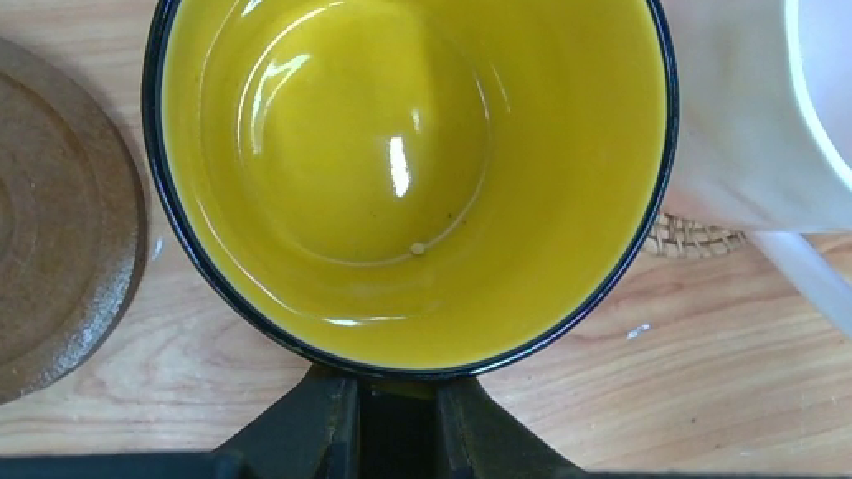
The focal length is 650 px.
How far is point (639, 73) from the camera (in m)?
0.112
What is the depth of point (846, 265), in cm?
24.4
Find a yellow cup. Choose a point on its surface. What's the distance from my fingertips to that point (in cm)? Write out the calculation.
Where the fingertips would meet: at (399, 353), depth ≈ 14.9 cm
Yellow cup: at (410, 70), depth ≈ 14.9 cm
Ahead = object depth - fingertip depth = 14.9 - 14.9 = 0.0 cm
Right of the fingertips ≈ 0.2 cm
Down from the fingertips ≈ -6.6 cm
Straight-line distance = √(ahead² + right² + down²) = √(0.0² + 0.2² + (-6.6)²) = 6.6 cm
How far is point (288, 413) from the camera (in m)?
0.095
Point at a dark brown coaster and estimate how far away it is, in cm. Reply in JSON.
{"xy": [5, 227], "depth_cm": 18.4}
